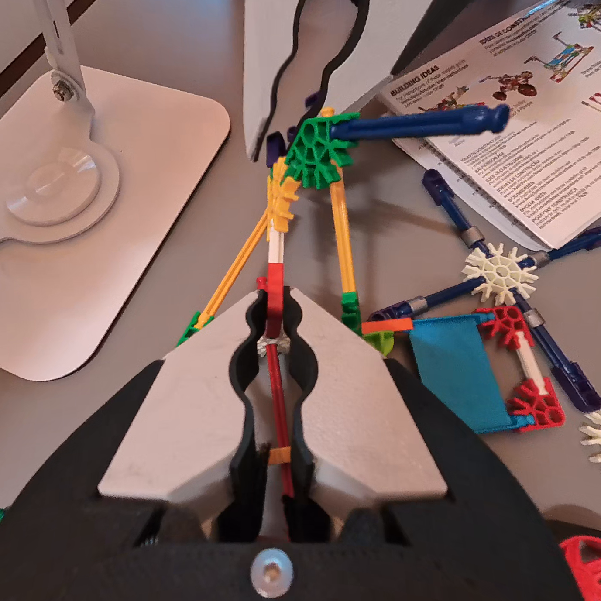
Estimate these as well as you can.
**Question:** Can you tell how far the leaflet at pixel (582, 100) is from the camera?
**Answer:** ~24.7 cm.

**Question:** Compute the depth of the green connector at pixel (314, 152) in camera coordinates.
**Answer:** ~15.0 cm.

**Question:** Of the white snowflake connector at pixel (500, 274) and the blue rod at pixel (418, 122), which lies nearer to the camera?
**Answer:** The blue rod.

